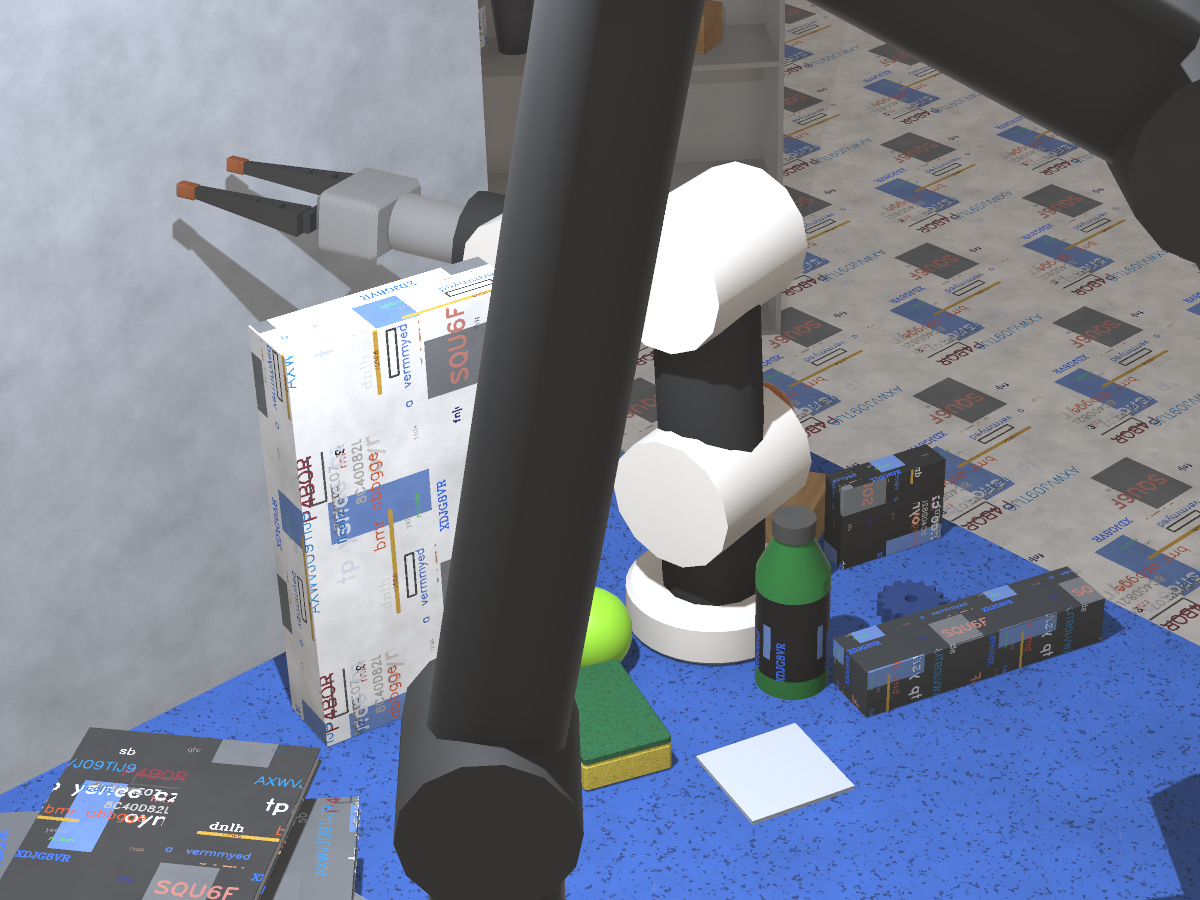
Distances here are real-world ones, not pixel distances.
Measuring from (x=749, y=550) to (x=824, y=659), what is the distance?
0.313 feet

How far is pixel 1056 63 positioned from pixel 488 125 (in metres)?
2.639

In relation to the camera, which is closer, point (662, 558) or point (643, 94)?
point (643, 94)

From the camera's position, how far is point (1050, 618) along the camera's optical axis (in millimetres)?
1677

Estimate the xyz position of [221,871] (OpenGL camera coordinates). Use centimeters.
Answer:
(-22.0, -24.5, -138.5)

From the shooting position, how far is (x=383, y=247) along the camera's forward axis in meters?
1.823

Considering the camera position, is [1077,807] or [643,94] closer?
[643,94]

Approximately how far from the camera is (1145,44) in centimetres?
106.6

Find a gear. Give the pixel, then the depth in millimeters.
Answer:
(906,599), 1749 millimeters

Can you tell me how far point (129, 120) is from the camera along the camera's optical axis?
188.6 centimetres

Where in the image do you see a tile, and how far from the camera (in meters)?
[774, 773], 1.589 meters

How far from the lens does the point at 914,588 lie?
69.09 inches

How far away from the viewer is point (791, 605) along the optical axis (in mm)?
1622

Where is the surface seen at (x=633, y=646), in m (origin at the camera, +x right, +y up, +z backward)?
(0.024, -0.142, -1.723)

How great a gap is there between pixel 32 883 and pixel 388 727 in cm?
33.0

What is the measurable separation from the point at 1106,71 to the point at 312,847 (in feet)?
2.277

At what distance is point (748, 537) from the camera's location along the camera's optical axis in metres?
1.685

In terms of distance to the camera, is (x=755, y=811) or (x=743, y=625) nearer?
(x=755, y=811)

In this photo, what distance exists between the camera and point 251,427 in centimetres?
209.1
